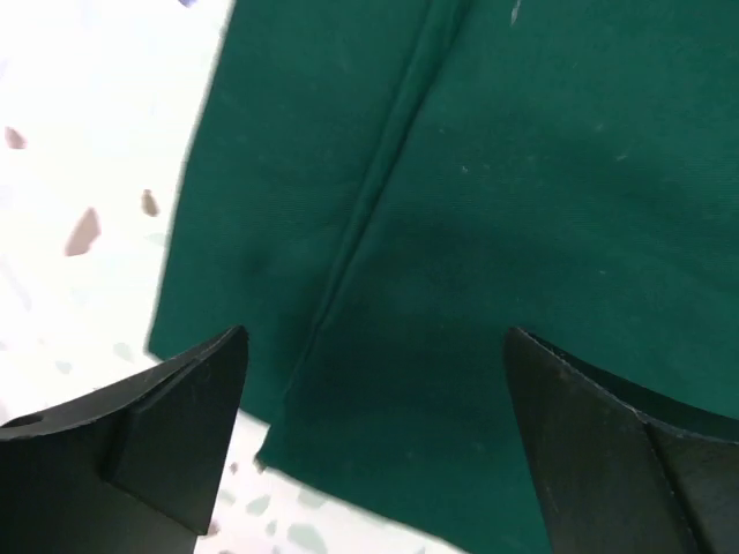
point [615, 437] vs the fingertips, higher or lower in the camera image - lower
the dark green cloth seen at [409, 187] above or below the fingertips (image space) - above
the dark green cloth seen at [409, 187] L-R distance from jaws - 12 millimetres right
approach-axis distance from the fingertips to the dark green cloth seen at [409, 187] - 43 millimetres
